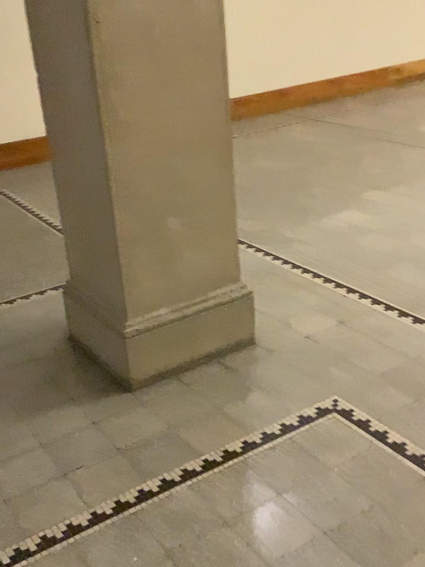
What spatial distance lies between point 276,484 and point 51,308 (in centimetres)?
170

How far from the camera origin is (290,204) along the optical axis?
4734 millimetres

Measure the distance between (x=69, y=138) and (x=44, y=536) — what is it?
1371 mm

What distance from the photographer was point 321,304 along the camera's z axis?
339 centimetres

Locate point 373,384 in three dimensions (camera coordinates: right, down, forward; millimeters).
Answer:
(601, 377, 2780)

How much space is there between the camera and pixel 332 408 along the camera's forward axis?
2.65 m

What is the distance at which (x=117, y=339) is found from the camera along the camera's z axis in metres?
2.81

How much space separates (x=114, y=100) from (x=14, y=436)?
1.24 meters

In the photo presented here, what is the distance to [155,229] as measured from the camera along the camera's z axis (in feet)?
8.96

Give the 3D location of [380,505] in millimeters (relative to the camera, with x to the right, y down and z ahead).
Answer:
(490, 648, 2187)

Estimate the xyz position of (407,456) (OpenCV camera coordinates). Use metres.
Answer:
(0.62, 0.55, 2.37)

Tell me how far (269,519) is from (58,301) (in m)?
1.86

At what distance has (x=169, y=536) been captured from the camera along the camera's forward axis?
2122 millimetres

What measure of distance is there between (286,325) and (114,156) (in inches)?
45.2

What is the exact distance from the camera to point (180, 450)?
8.20 ft

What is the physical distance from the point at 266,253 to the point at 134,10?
1.83m

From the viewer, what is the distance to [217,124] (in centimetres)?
274

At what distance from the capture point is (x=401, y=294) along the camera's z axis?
3.43m
